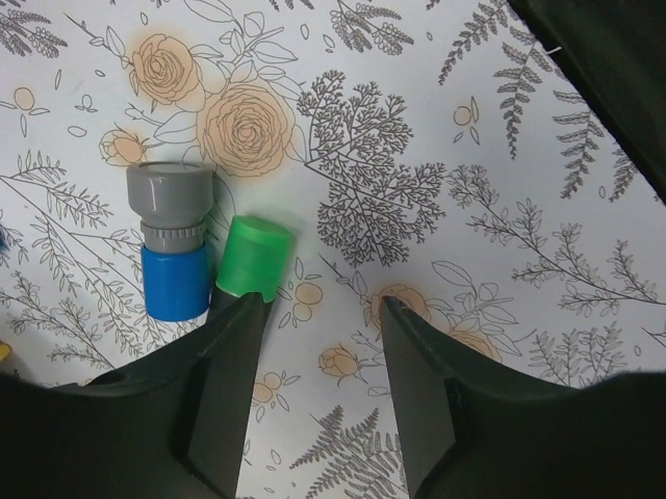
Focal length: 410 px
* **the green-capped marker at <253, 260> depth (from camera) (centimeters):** 17
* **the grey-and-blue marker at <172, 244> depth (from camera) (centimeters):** 16
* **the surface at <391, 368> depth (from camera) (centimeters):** 13
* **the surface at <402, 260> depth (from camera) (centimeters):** 18
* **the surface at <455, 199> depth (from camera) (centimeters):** 17
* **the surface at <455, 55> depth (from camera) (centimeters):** 16
